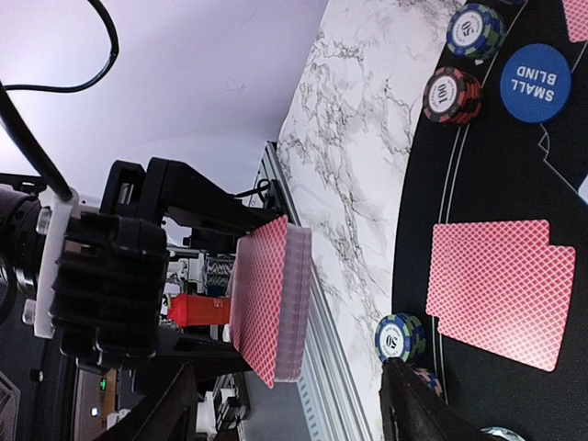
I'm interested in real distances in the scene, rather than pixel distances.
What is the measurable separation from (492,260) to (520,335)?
4.7cm

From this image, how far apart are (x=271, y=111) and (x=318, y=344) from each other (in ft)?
1.48

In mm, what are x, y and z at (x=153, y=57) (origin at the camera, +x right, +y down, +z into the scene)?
(-236, -286, 481)

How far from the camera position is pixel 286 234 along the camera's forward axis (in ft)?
0.41

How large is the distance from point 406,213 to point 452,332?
0.10 m

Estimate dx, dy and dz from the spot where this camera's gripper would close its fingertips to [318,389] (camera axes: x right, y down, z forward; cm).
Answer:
(3.6, 14.7, 23.9)

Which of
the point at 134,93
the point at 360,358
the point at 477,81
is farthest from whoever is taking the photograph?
the point at 134,93

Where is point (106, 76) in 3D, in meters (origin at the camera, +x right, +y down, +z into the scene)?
(-0.334, -0.263, 0.482)

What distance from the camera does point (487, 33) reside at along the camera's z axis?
5.58 inches

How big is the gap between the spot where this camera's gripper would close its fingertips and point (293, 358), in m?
0.02

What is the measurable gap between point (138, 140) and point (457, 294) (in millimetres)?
632

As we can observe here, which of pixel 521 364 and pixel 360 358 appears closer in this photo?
pixel 521 364

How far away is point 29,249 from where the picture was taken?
0.12 meters

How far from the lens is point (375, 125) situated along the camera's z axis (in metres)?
0.29

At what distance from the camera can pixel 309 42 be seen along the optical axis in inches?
20.10

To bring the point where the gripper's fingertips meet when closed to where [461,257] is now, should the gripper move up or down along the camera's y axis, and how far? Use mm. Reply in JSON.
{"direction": "up", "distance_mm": 27}

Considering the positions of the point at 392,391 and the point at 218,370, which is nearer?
the point at 392,391

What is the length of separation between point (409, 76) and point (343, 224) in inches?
6.43

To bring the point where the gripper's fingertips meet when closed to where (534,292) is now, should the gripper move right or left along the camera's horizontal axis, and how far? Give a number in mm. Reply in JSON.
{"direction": "right", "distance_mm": 127}

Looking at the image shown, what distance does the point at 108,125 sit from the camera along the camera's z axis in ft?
1.84

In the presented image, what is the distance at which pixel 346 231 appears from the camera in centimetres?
32.1

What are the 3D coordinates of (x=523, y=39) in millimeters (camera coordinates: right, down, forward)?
(143, -108, 132)

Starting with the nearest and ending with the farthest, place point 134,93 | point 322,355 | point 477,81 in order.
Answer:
point 477,81
point 322,355
point 134,93

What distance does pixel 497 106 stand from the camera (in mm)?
157

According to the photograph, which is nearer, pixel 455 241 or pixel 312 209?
pixel 455 241

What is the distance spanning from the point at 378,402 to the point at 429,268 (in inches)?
5.03

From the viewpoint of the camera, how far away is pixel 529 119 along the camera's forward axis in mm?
132
